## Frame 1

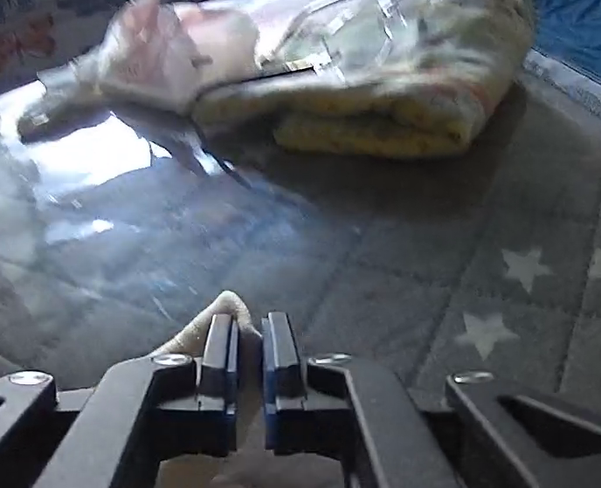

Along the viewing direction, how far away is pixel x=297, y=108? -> It's 35.3cm away.
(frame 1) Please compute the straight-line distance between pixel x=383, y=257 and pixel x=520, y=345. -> Roughly 7.9cm.
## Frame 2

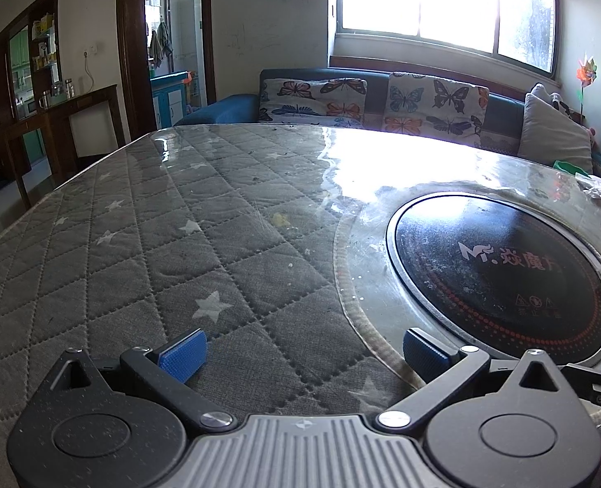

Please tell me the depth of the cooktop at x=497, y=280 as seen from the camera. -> 20.1cm from the camera.
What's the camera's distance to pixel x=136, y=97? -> Pixel x=136, y=97 sits about 209.8cm away.
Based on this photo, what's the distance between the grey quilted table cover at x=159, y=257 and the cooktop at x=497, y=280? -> They're about 26.6cm apart.
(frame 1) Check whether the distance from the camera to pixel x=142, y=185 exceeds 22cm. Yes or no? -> Yes
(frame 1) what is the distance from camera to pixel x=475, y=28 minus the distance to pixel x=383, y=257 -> by 7.8cm
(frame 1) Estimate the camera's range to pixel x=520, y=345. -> About 22.5cm from the camera.
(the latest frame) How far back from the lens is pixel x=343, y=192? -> Approximately 30.9cm.
